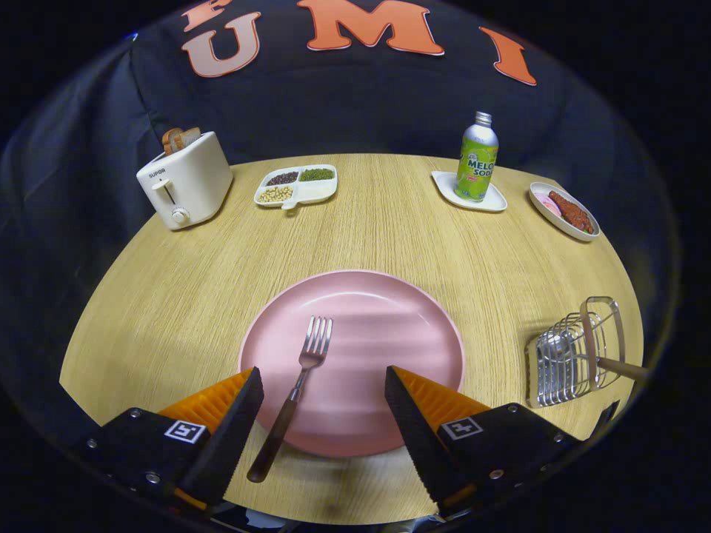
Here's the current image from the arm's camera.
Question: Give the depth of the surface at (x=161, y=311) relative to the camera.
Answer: 0.246 metres

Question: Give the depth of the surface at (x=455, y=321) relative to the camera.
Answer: 0.237 metres

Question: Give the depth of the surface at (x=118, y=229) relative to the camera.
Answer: 0.586 metres

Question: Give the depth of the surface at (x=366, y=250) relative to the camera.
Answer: 0.313 metres

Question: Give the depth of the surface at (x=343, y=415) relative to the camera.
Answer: 0.168 metres

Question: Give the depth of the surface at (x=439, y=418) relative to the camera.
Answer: 0.080 metres

